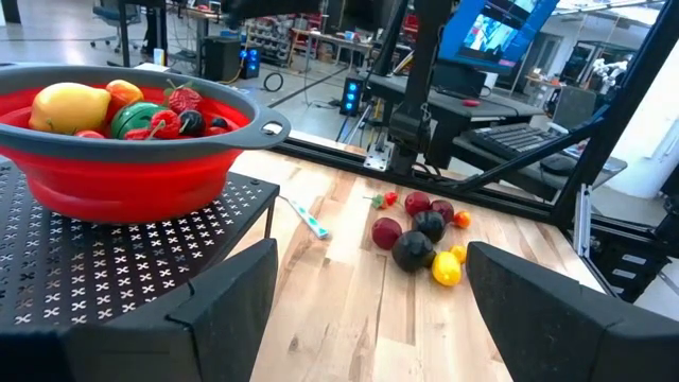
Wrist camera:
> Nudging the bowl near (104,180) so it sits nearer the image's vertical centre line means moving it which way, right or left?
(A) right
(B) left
(A)
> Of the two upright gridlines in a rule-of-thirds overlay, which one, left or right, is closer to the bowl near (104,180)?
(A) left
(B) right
(A)
